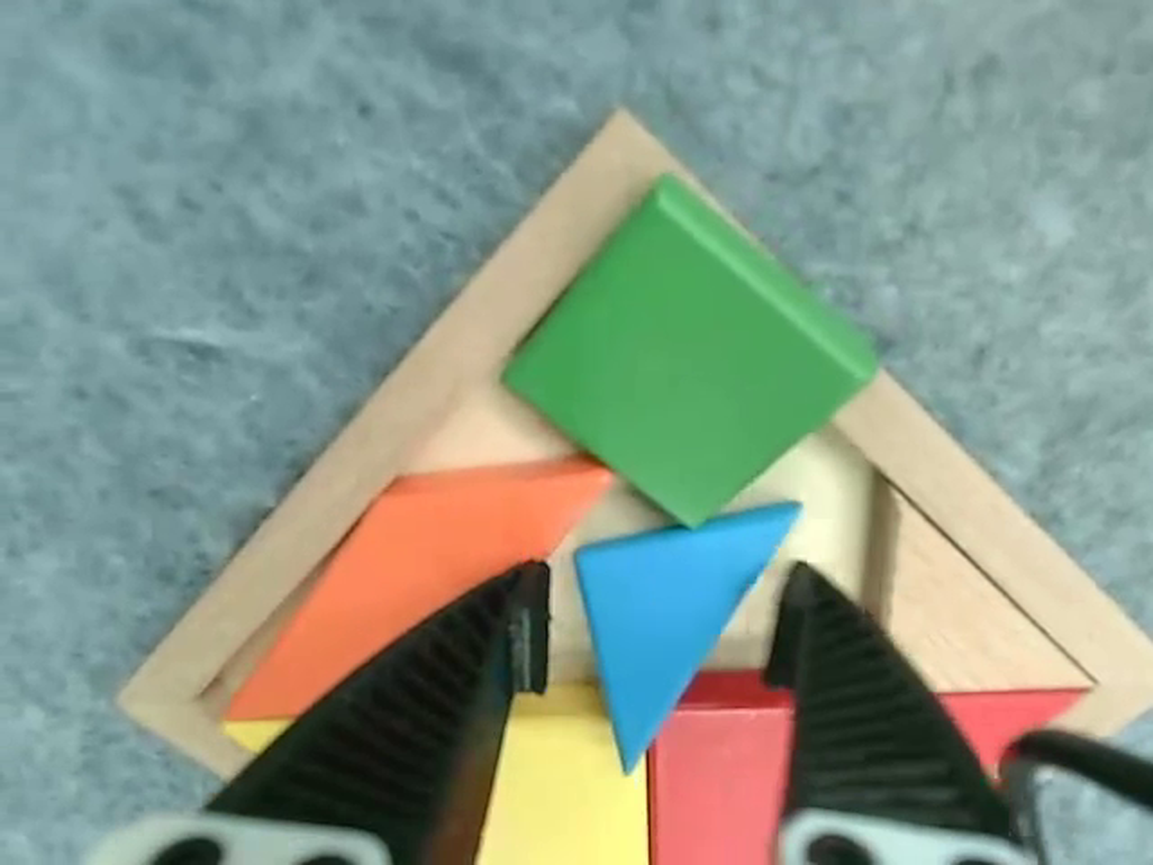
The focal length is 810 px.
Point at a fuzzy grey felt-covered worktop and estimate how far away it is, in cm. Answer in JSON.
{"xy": [217, 181], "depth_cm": 10.9}
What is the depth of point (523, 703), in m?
0.131
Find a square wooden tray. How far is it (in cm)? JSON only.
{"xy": [417, 388], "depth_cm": 11.2}
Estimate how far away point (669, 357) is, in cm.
10.4
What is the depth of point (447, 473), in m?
0.121
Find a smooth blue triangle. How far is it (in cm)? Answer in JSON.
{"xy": [671, 613], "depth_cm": 12.2}
